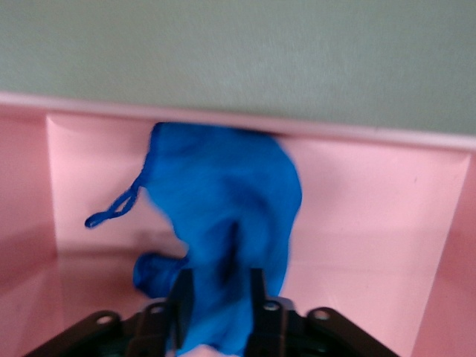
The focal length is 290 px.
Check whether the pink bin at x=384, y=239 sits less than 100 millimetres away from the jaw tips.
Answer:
no
